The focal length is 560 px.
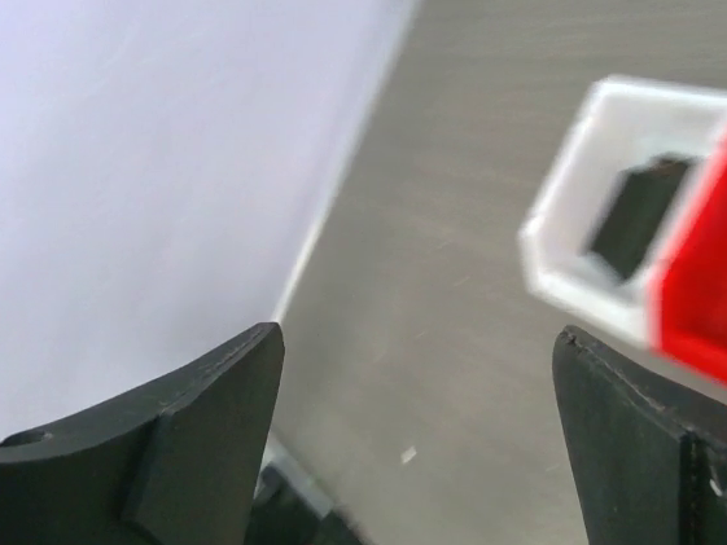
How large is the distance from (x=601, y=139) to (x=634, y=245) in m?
0.093

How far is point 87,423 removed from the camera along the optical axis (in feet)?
0.281

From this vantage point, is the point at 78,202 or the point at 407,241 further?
the point at 78,202

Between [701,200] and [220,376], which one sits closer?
[220,376]

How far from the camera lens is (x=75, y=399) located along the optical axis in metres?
0.786

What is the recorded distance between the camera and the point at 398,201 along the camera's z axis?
704mm

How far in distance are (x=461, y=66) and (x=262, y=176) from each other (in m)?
0.335

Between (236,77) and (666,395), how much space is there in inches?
30.78

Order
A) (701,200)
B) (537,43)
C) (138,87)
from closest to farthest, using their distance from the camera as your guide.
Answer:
(701,200), (537,43), (138,87)

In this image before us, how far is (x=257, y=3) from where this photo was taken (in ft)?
2.505

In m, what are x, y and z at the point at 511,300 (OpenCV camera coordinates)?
(0.144, 0.027, 0.531)

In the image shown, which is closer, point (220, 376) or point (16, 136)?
point (220, 376)

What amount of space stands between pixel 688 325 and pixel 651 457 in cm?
35.7

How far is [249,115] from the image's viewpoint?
0.807 meters

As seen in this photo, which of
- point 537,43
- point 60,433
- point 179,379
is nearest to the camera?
point 60,433

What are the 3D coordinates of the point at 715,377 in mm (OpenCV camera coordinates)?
(234, 70, 348)

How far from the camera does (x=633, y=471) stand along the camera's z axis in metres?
0.088

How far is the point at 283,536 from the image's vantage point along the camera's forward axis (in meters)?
0.620

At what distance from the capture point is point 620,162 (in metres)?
0.466

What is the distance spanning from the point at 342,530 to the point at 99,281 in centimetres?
44.4

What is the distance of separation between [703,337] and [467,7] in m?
0.519

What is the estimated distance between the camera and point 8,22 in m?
0.633

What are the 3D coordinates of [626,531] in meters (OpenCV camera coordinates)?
(0.045, 0.044, 0.091)
